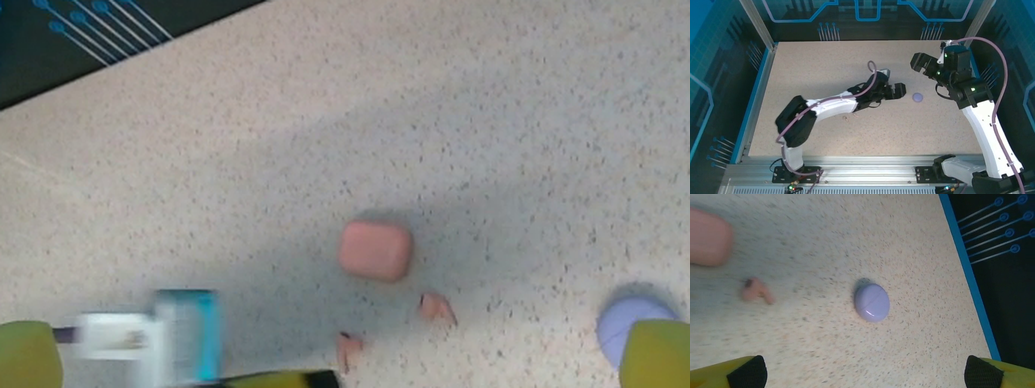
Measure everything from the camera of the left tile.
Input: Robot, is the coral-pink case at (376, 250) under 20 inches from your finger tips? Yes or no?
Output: Yes
